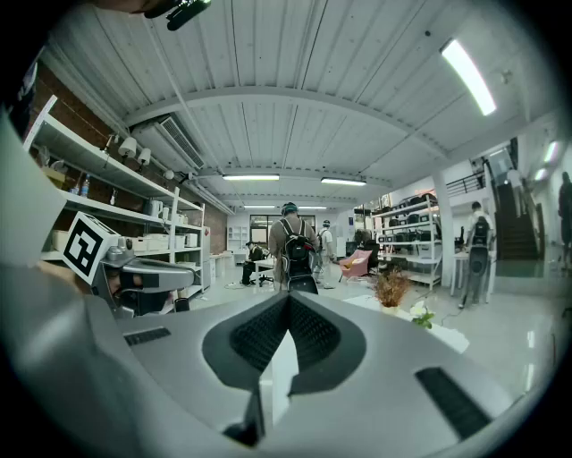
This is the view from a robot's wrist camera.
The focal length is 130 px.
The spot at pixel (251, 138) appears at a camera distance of 2.04 metres.
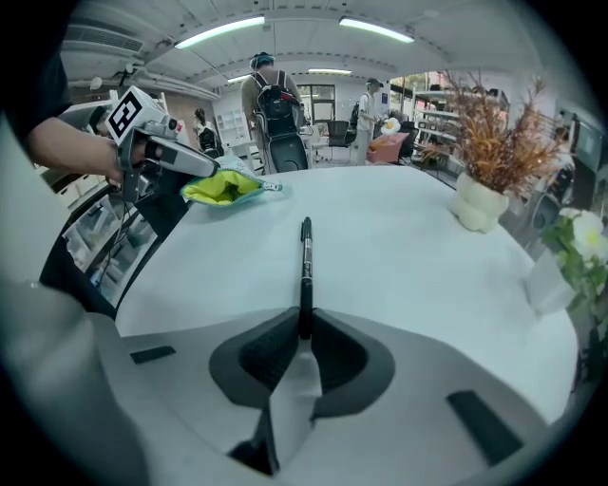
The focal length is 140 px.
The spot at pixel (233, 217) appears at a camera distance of 0.23 metres.
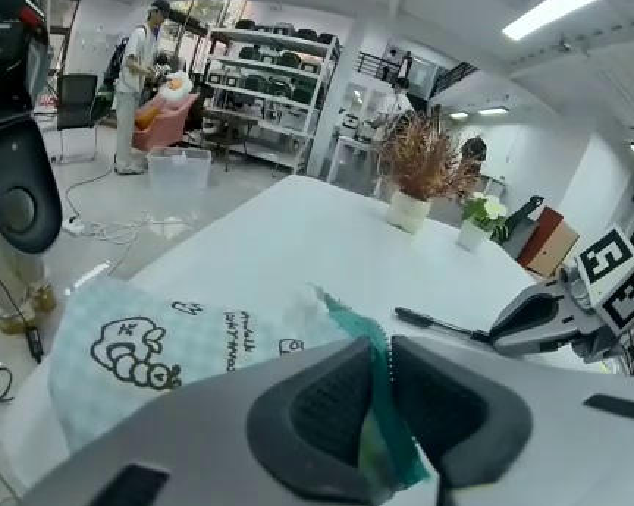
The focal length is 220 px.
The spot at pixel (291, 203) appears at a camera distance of 0.45 metres.
